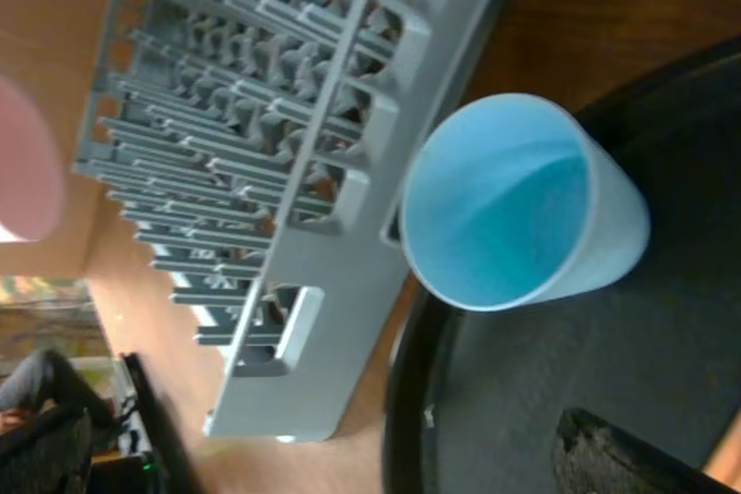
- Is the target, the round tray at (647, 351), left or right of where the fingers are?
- Right
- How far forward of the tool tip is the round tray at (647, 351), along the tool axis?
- Approx. 96 millimetres
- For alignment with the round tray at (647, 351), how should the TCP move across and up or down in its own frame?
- Right by 137 millimetres / down by 51 millimetres
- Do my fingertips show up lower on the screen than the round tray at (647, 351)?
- Yes
